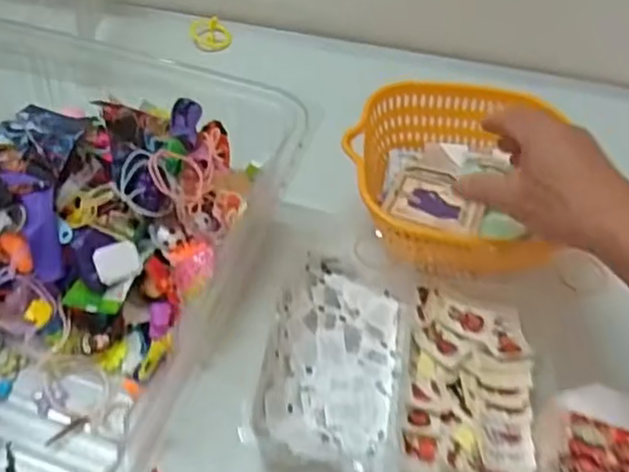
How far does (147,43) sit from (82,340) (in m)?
0.43

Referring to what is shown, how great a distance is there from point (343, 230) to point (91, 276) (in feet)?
0.94

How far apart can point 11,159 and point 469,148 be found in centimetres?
43.2

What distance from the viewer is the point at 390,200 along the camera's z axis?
63.6 centimetres

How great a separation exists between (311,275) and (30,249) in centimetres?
22.2

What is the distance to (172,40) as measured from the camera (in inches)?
32.42

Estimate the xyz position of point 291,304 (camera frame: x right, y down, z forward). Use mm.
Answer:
(-19, 54, 531)

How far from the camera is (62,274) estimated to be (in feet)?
1.68

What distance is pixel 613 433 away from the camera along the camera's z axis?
468 millimetres

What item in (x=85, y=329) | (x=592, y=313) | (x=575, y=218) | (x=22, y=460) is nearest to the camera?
(x=575, y=218)

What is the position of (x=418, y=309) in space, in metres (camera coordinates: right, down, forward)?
(0.087, 0.061, 0.561)

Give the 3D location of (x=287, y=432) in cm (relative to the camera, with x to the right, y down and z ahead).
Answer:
(-2.0, 13.9, 48.3)

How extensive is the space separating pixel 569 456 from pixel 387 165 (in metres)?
0.32

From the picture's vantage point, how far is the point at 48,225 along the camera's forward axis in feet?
1.67

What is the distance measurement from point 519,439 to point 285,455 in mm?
170

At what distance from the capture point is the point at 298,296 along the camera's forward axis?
1.760ft

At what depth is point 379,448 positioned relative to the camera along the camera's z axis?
493 mm

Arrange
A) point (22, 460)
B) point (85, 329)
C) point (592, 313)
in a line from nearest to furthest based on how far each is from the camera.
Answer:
point (22, 460), point (85, 329), point (592, 313)

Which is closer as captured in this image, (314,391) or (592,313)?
(314,391)

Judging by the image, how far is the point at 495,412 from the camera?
19.98 inches

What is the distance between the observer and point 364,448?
49.2 cm

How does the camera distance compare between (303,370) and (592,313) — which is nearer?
(303,370)

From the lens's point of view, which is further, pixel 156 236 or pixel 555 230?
pixel 156 236
